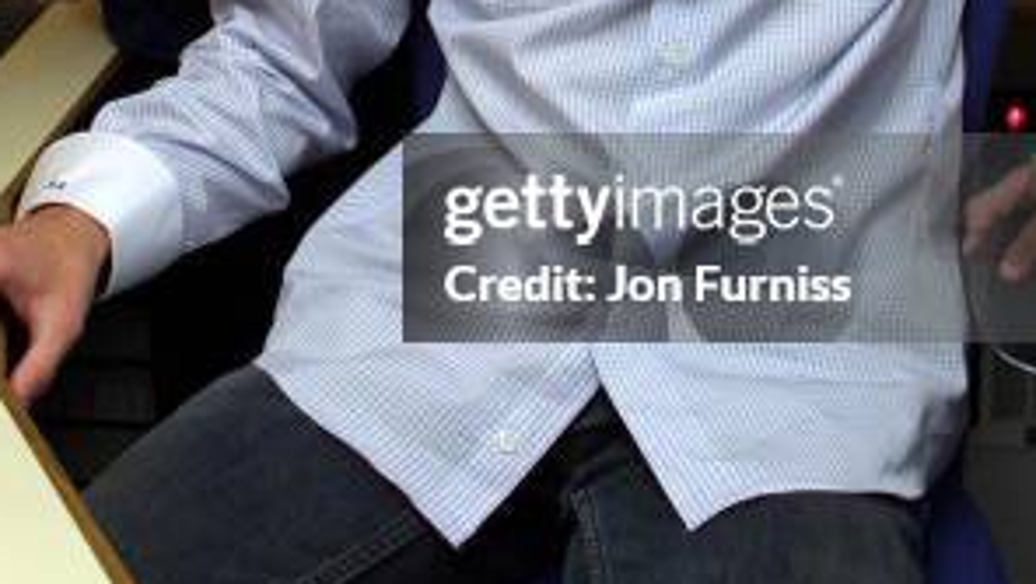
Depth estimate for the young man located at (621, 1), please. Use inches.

The camera is 92.2 in from the young man located at (621, 1).

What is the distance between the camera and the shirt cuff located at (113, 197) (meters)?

Depth: 2.360 m.

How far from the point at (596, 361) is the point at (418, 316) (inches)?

Around 4.7 in, point to point.

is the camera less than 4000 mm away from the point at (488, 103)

yes

